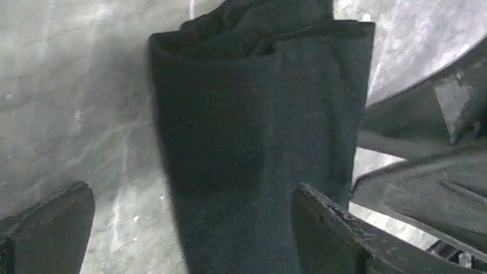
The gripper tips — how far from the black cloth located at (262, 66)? approx. 51 millimetres
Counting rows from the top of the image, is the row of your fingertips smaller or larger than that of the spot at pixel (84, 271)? smaller
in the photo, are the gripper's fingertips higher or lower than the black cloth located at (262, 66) lower
